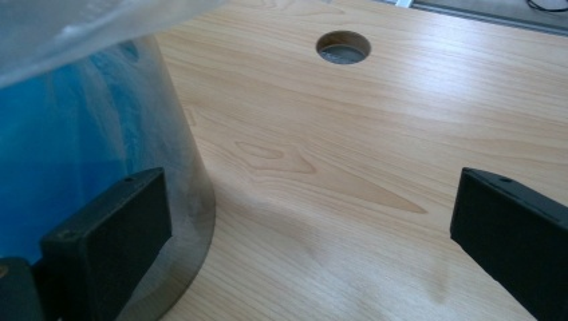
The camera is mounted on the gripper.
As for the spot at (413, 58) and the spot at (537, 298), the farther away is the spot at (413, 58).
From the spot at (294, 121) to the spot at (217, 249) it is 0.11 m.
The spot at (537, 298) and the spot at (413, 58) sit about 0.23 m from each other.
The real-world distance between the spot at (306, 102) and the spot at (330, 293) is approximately 0.14 m.
